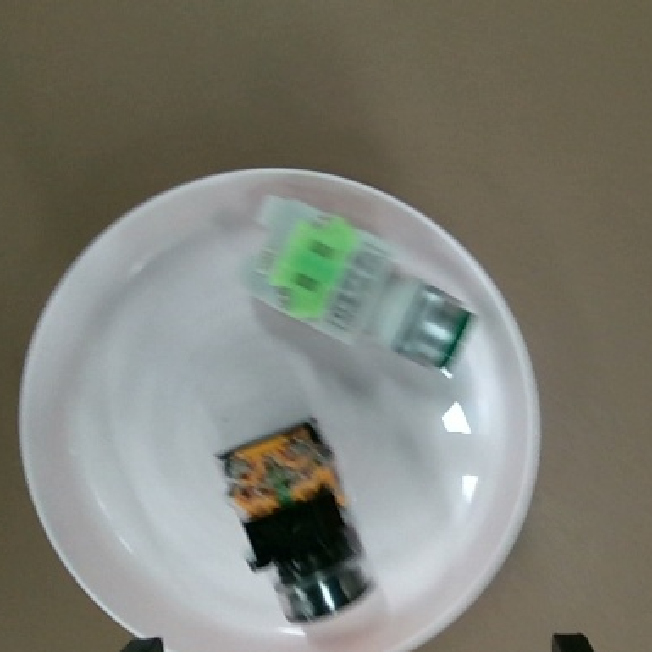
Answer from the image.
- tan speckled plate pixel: not in this picture
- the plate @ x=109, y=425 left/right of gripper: left
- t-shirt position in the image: not visible
